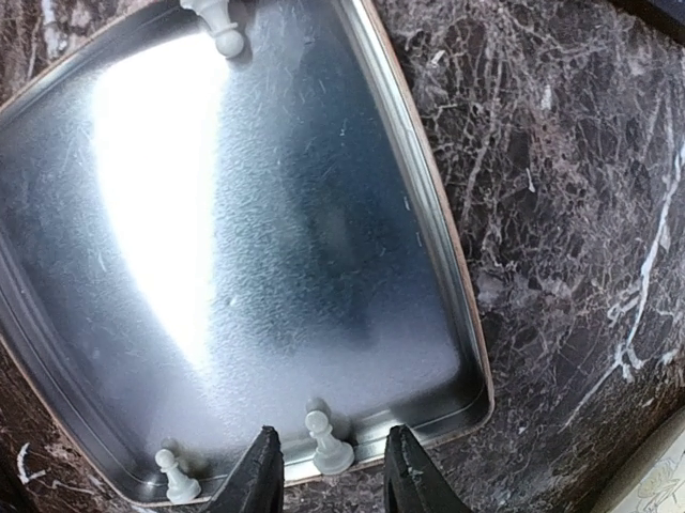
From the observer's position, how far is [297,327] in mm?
117

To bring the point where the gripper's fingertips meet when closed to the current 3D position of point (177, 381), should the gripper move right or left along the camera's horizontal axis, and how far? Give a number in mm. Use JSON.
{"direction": "left", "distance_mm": 58}

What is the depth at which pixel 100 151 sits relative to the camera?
0.10 meters

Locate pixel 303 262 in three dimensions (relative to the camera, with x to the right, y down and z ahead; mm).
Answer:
(-9, 1, 111)

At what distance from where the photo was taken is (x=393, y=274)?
11.3cm

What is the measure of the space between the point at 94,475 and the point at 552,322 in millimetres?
230

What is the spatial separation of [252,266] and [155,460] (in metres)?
0.11

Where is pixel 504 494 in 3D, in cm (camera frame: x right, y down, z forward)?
(9.3, 12.8, 15.5)

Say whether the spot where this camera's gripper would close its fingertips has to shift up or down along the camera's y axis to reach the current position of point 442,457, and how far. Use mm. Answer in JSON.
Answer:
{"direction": "down", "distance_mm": 37}

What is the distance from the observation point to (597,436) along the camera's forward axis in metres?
0.15

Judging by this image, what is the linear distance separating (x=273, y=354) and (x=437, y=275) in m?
0.06

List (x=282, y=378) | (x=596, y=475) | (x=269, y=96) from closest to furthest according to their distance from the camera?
(x=269, y=96)
(x=282, y=378)
(x=596, y=475)

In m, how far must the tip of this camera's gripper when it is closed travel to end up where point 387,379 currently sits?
0.04

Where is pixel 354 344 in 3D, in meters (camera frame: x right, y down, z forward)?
(0.007, 0.029, 0.120)

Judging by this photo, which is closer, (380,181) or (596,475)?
(380,181)

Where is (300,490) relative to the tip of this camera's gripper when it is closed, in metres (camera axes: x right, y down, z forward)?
(-0.015, 0.054, 0.050)

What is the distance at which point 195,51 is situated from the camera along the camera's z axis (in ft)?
0.30

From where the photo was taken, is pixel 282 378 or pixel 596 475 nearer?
pixel 282 378

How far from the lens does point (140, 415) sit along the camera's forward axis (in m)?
0.13

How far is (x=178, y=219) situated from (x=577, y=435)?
207mm

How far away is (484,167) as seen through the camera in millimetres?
106

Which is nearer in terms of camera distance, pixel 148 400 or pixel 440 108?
pixel 440 108

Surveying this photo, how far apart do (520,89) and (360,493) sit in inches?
6.96

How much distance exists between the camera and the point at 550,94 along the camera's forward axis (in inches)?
3.92

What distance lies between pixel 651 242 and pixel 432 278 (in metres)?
0.11

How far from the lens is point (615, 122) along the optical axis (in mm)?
102

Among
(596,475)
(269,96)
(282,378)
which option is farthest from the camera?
(596,475)
